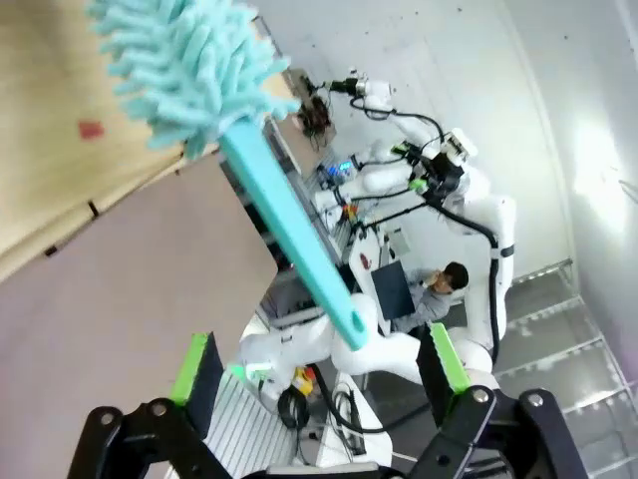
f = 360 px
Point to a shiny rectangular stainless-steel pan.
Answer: Not visible
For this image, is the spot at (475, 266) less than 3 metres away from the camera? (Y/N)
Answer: N
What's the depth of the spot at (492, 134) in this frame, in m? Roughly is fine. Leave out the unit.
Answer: 3.0
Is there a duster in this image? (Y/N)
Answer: Y
